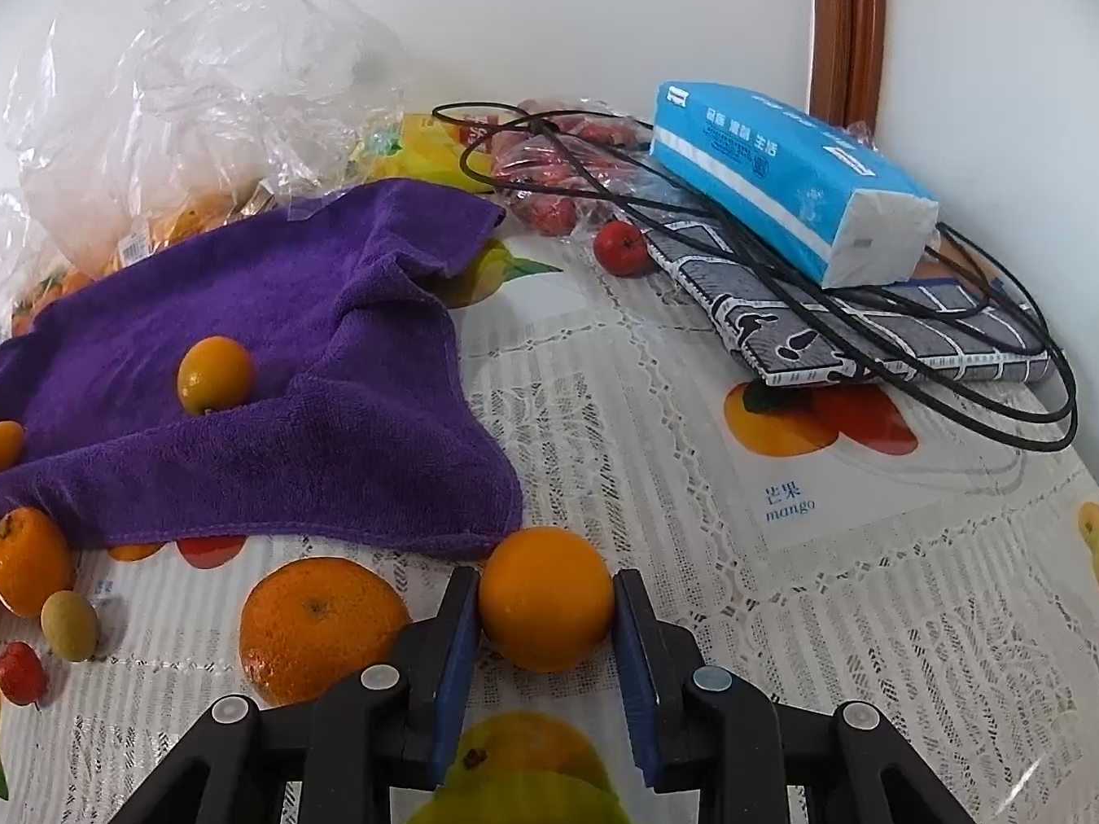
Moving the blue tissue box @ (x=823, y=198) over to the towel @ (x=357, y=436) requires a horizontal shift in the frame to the left.
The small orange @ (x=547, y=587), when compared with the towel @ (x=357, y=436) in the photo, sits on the right.
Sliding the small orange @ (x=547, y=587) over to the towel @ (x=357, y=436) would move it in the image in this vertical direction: up.
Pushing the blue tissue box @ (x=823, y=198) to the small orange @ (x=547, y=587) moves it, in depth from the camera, closer
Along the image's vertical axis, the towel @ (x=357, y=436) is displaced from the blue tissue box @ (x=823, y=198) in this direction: down.
